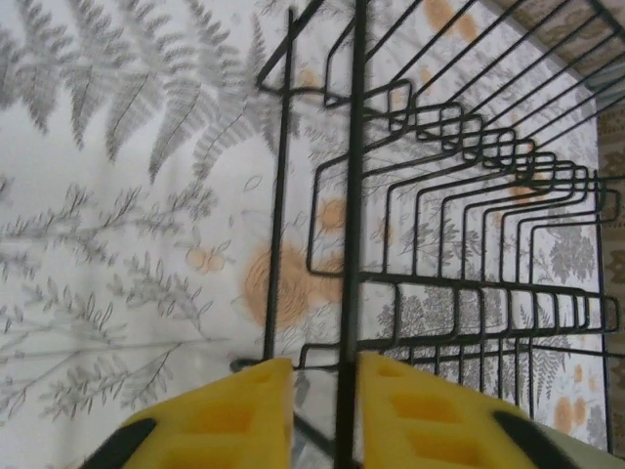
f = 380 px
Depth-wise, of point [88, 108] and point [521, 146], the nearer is point [88, 108].
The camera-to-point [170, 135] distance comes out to 7in.
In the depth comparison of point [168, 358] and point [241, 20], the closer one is point [168, 358].
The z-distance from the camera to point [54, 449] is 6in.
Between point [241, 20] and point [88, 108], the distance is 4in.
